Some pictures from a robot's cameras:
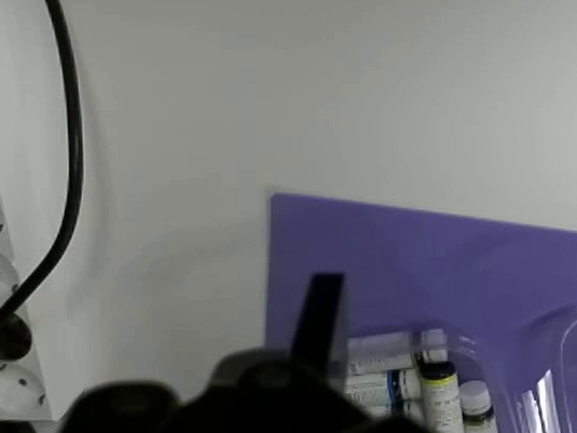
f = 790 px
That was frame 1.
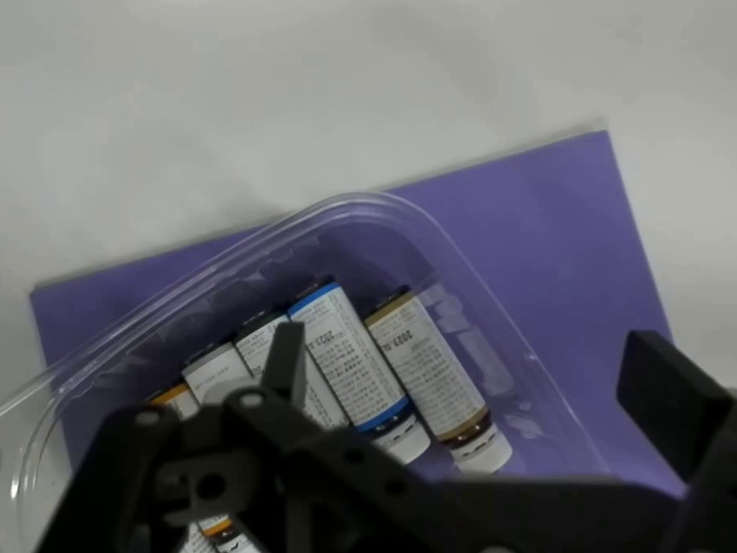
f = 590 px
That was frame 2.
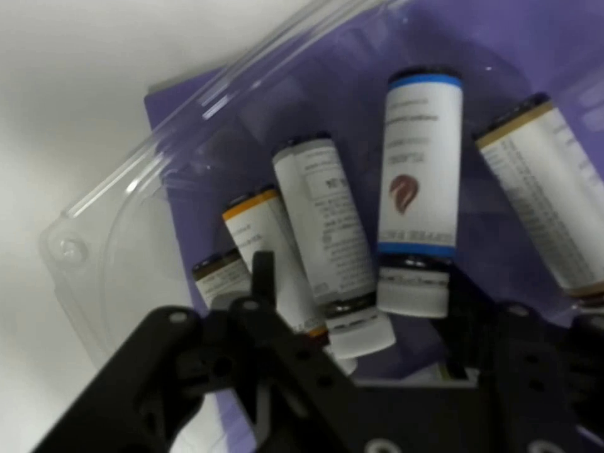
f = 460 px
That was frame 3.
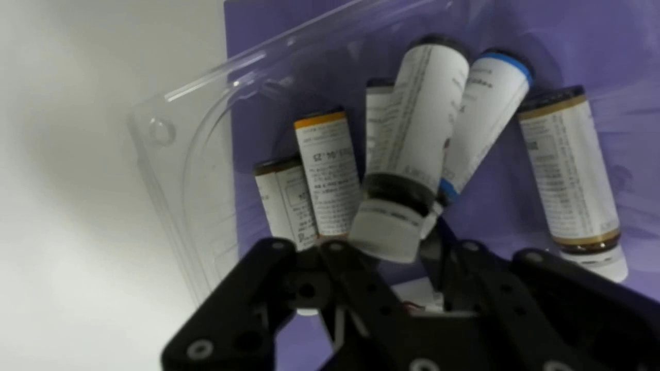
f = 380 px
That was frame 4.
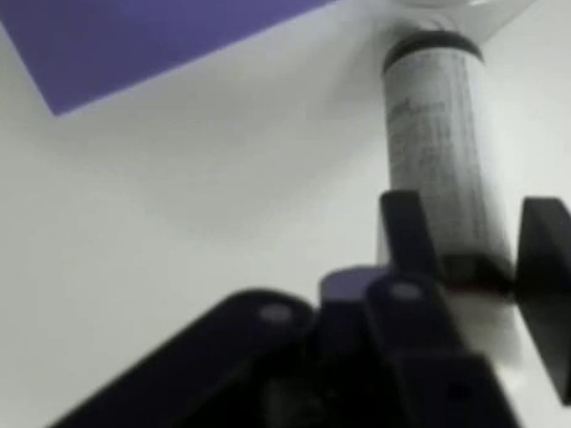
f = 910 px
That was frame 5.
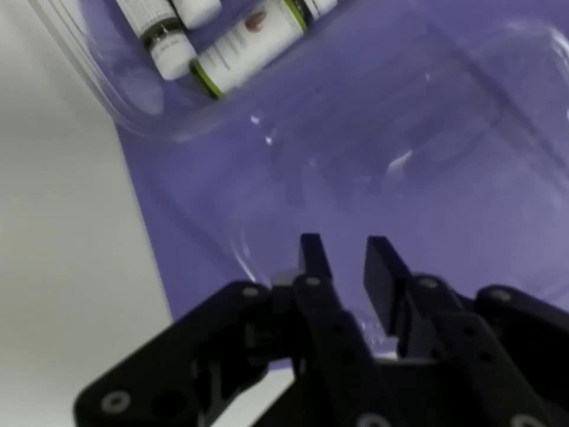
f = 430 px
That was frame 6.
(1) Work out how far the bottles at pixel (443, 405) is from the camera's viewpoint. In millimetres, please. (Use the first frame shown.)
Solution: 504
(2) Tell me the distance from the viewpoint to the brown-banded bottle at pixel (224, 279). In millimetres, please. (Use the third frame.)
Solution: 173
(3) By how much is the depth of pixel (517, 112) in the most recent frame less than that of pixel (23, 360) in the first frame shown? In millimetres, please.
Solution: 330
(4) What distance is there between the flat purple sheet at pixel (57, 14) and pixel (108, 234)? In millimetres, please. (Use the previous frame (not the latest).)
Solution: 64
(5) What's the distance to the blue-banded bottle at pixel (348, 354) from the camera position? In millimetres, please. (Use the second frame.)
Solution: 225
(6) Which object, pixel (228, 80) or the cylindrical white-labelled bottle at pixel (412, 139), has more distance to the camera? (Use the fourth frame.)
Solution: pixel (228, 80)
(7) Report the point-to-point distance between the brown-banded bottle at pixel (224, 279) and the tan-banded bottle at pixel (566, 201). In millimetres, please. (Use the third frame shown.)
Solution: 114
